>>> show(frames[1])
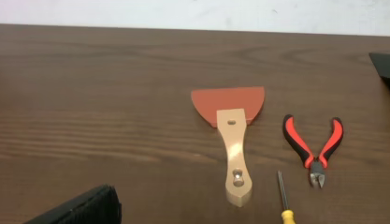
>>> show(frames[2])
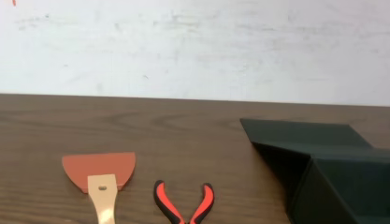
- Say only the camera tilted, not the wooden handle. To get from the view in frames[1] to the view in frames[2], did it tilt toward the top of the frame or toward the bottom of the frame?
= toward the top of the frame
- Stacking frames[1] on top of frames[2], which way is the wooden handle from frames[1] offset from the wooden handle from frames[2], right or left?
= right
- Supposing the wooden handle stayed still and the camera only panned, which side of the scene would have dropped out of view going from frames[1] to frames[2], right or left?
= left
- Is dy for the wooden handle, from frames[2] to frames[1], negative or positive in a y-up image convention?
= positive
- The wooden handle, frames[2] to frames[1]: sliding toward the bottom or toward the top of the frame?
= toward the top
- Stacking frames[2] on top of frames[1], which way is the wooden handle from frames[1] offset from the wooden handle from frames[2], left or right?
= right
